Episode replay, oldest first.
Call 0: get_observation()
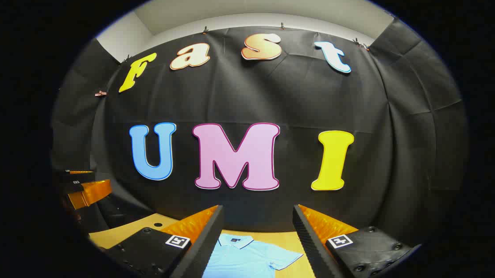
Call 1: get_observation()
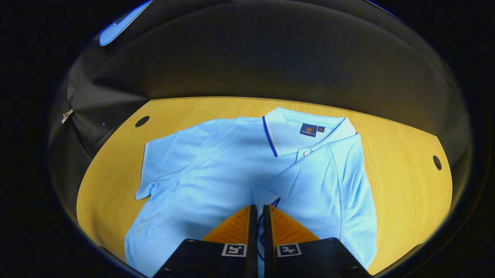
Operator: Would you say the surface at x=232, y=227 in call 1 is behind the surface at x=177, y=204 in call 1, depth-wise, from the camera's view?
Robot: Nope.
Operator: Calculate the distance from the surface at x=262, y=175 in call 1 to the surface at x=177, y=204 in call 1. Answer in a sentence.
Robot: As the crow flies, the surface at x=262, y=175 in call 1 to the surface at x=177, y=204 in call 1 is 12.7 centimeters.
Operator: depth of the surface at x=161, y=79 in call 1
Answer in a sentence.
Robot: The distance between the camera and the surface at x=161, y=79 in call 1 comes out to 29.5 centimeters.
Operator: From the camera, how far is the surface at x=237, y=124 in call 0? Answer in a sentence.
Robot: The distance from the camera to the surface at x=237, y=124 in call 0 is 55.6 centimeters.
